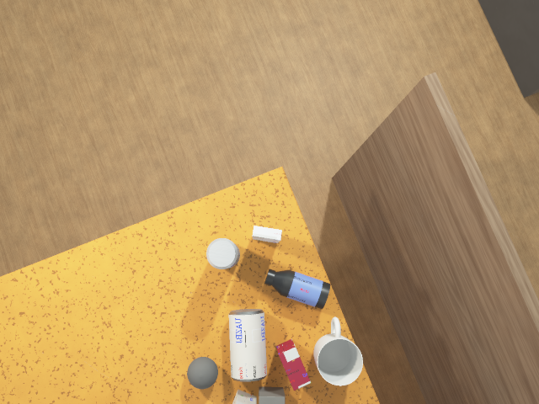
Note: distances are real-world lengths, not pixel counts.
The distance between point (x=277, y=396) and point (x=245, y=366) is 76 millimetres.
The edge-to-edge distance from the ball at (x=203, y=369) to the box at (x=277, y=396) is 80 millimetres.
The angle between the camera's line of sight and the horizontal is 83°.
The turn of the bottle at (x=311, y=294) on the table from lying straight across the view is 19°.
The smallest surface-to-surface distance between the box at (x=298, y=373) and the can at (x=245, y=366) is 20 millimetres.
